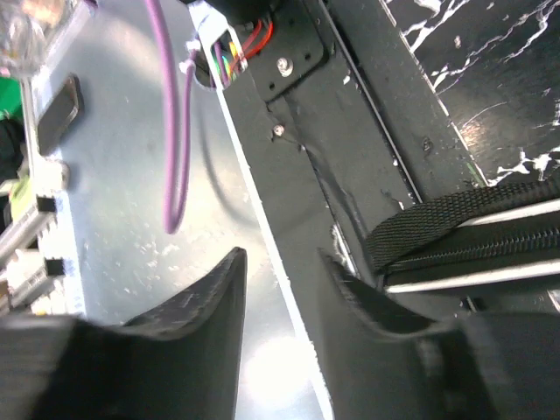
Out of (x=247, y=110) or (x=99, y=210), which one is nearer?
(x=247, y=110)

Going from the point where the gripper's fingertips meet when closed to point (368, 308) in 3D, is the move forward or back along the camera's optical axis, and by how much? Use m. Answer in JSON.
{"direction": "back", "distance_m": 0.067}

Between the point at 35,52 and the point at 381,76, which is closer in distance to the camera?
the point at 381,76

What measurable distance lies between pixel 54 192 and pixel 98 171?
132mm

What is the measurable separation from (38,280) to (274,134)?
0.460m

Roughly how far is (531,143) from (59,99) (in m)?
0.628

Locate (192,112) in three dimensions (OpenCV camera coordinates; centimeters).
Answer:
(-9.9, -11.1, 37.3)

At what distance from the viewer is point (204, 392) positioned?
7.2 centimetres

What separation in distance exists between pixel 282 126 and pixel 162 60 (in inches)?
8.37

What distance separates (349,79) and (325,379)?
235mm

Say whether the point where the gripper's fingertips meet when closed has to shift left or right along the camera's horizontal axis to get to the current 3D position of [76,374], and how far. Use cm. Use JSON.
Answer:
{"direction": "left", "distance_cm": 1.9}

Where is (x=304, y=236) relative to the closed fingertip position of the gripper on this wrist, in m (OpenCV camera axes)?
(0.019, -0.001, 0.132)

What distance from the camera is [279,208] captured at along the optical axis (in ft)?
0.973

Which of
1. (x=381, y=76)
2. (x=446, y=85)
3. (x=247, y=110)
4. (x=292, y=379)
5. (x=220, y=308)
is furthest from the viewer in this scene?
(x=247, y=110)

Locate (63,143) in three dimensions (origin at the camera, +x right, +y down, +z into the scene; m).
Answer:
(-0.355, -0.113, 0.548)

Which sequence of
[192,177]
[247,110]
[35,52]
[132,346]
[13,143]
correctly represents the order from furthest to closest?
[13,143], [35,52], [192,177], [247,110], [132,346]

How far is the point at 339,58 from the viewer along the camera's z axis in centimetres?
27.6

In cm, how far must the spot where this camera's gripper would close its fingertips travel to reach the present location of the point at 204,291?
5.8

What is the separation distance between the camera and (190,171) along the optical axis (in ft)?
1.209

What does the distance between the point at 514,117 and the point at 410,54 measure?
3.32 inches

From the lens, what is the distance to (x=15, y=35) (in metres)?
0.593

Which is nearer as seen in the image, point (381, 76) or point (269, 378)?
point (381, 76)

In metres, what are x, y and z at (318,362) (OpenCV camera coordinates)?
(0.028, 0.116, 0.267)

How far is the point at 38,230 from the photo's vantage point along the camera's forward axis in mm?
574

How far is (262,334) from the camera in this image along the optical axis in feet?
0.983

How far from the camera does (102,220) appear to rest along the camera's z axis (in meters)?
0.464

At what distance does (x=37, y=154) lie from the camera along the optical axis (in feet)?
2.001
